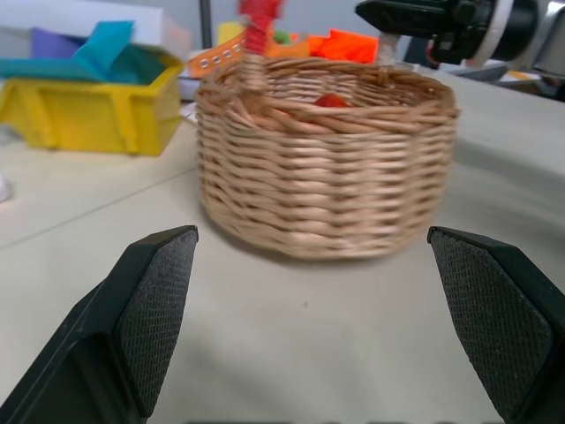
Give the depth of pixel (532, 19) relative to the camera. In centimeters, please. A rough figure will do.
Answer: The camera is 27cm from pixel (532, 19).
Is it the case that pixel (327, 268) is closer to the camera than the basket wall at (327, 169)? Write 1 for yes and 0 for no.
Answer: 0
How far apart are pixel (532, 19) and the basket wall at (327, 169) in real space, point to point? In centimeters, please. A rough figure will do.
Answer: I'd say 22cm.
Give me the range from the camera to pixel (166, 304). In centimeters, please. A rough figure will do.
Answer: It's roughly 8cm from the lens.
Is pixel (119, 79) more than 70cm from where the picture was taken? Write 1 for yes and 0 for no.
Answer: 0
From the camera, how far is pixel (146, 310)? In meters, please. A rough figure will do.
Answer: Depth: 0.07m.
